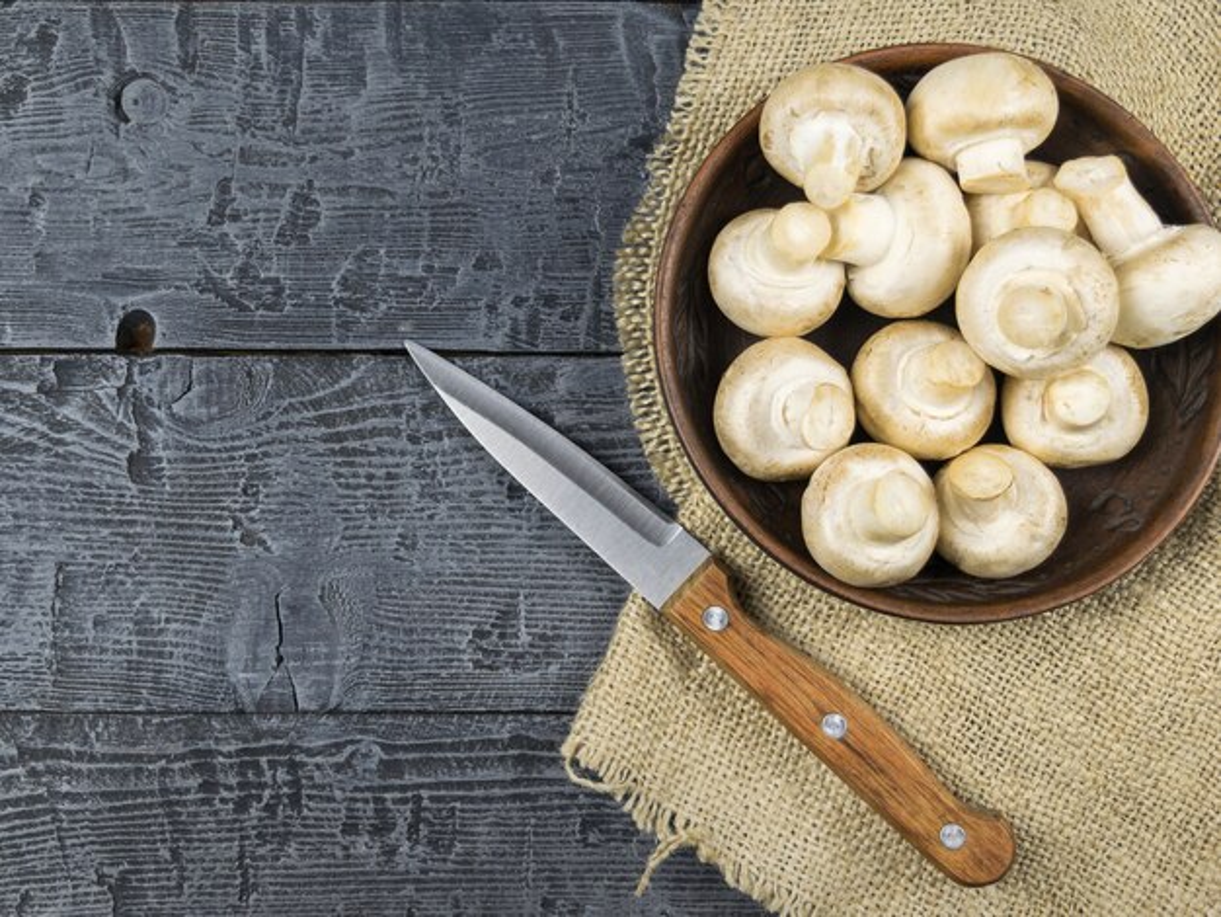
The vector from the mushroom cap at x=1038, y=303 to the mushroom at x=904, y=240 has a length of 4.2cm.
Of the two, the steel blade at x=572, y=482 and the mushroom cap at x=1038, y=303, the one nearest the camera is the mushroom cap.
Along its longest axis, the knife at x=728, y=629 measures 21.4cm.
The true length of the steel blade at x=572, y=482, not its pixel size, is 10.1cm.
